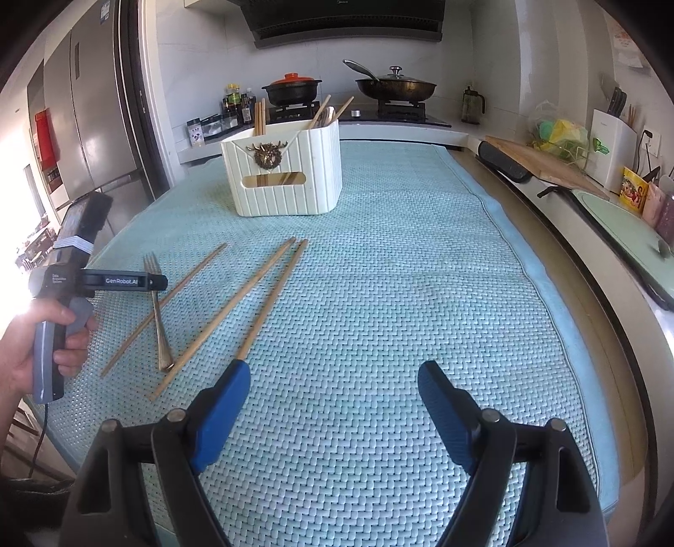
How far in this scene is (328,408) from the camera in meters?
0.163

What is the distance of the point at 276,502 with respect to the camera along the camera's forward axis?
0.115 meters

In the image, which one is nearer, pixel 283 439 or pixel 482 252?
pixel 283 439

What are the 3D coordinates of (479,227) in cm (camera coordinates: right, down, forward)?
(20.8, -9.1, 31.8)

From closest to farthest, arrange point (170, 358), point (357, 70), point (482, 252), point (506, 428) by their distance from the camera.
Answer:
1. point (506, 428)
2. point (170, 358)
3. point (482, 252)
4. point (357, 70)

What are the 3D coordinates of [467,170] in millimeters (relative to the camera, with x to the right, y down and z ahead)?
(320, -288, 506)

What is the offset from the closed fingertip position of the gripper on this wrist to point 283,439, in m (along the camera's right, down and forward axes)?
(-0.033, 0.060, 0.019)

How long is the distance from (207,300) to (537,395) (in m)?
0.316

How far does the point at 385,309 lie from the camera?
224 millimetres

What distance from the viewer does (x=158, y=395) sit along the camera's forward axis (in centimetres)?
16.7

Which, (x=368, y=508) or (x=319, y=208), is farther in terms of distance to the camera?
(x=319, y=208)

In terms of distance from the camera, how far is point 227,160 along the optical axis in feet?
1.022

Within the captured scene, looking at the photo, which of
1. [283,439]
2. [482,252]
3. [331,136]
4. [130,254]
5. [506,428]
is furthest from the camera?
[130,254]

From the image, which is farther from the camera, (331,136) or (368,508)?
(331,136)

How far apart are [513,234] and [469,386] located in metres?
0.264

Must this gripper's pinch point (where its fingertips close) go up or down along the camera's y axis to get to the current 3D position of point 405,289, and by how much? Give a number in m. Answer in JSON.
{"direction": "up", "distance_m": 0.038}

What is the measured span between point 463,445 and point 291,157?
1.099 ft

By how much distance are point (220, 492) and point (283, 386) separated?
93 mm

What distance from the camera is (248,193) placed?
1.129 feet

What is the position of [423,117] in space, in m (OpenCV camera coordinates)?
(0.347, -0.665, 0.780)

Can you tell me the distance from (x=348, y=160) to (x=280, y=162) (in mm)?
297

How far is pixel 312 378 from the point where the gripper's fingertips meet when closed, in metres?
0.060

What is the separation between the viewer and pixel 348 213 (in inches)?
13.94

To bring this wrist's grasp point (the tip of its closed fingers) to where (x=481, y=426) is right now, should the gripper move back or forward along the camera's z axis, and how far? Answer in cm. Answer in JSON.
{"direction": "back", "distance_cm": 6.6}

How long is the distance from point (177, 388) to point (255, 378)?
70 mm

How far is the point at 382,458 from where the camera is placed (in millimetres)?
135

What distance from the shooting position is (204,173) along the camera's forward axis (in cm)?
62.5
